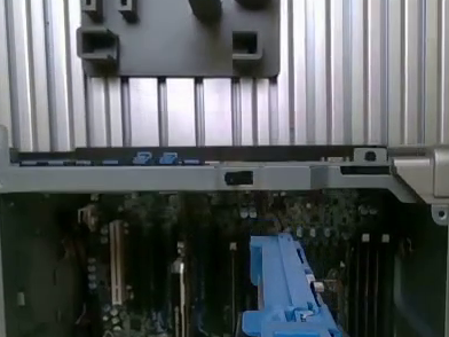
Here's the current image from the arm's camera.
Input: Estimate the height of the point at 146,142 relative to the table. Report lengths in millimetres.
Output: 0 millimetres
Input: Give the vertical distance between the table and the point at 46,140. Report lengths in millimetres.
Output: 0 millimetres
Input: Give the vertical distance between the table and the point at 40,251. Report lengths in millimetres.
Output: 89 millimetres
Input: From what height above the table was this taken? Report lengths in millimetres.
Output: 479 millimetres
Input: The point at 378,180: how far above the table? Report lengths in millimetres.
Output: 147 millimetres
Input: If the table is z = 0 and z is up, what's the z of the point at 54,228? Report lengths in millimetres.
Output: 62 millimetres
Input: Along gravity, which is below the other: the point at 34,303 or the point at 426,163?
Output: the point at 34,303
